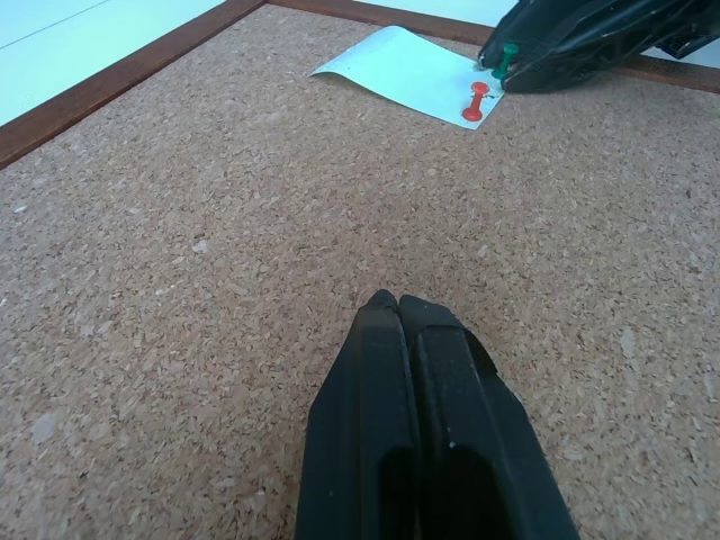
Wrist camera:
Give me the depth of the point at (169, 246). It's 12.0 cm away.
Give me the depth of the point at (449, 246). It's 12.1 cm away.
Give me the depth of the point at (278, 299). It's 10.9 cm away.
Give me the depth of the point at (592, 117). It's 16.6 cm away.
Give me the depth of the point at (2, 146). It's 14.5 cm away.
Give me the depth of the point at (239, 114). It's 16.2 cm away.
